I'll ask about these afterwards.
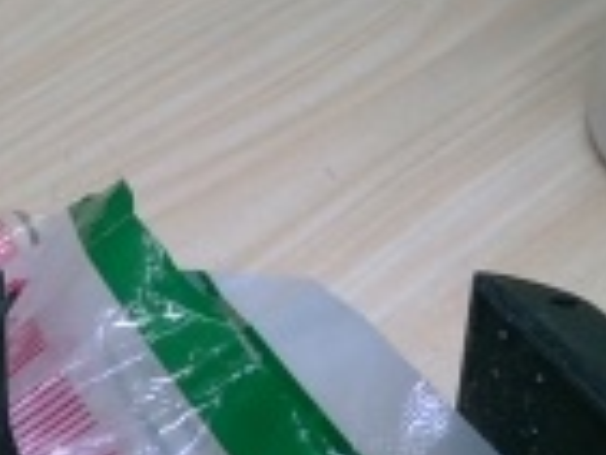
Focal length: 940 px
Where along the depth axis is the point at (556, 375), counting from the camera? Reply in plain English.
That's 8.9 centimeters.
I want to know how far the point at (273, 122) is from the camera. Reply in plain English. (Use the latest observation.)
It's roughly 25.9 centimeters from the lens.
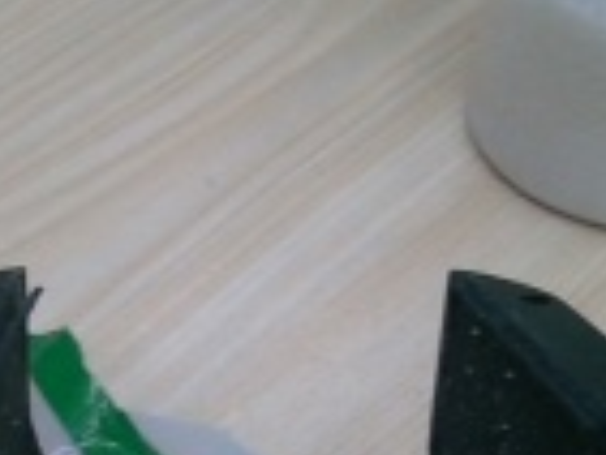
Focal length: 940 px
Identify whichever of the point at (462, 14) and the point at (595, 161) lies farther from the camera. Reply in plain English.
That would be the point at (462, 14).
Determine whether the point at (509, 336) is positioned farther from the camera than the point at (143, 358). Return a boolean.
false
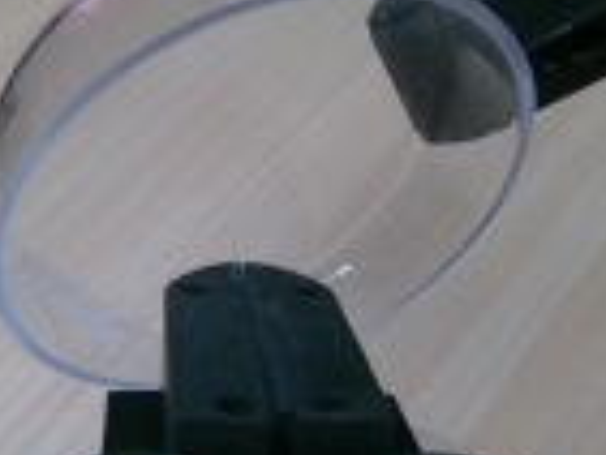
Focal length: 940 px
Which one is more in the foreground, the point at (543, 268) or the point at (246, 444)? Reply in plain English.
The point at (246, 444), I think.
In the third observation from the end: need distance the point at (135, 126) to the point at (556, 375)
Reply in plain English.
They're about 18.9 centimeters apart.
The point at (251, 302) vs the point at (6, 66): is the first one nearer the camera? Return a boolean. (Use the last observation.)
true
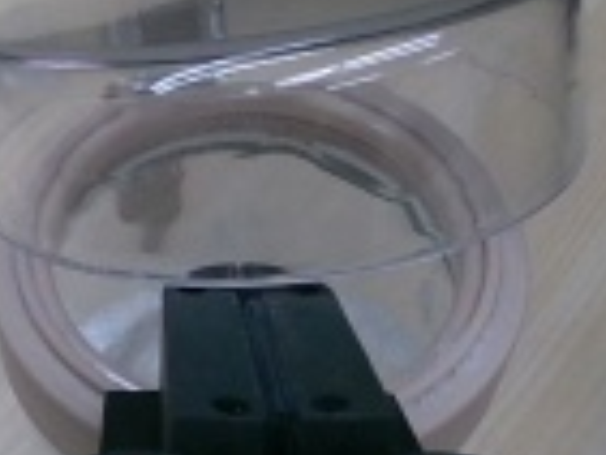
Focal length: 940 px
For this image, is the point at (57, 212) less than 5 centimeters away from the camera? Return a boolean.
false
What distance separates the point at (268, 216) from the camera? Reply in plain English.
Maybe 13.6 centimeters.
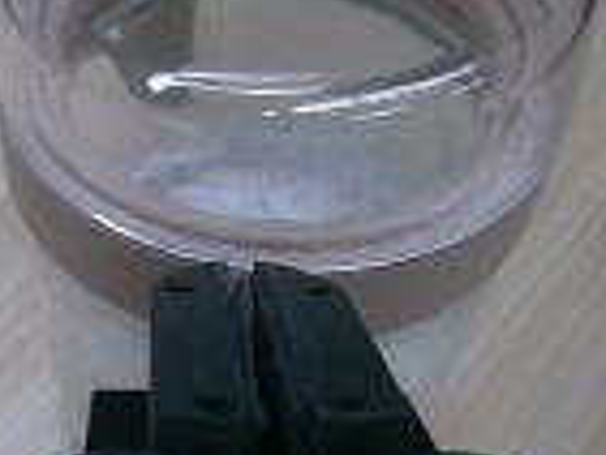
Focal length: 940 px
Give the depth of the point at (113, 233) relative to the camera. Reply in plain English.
I'd estimate 10.8 centimeters.
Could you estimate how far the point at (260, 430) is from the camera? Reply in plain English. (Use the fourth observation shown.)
It's roughly 8.1 centimeters from the lens.
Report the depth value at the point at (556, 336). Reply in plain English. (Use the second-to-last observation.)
It's about 24.9 centimeters away.
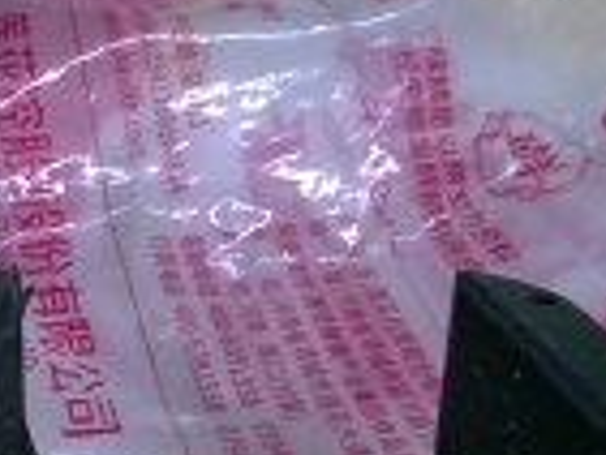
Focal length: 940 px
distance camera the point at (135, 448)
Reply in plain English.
Close to 11.8 centimeters.
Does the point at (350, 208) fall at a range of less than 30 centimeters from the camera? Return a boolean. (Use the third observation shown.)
true
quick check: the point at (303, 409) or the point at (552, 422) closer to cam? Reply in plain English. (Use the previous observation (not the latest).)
The point at (303, 409).
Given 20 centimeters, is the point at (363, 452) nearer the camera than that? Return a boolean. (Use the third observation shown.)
true
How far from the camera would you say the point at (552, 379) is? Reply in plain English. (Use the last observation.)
Around 8.4 centimeters.
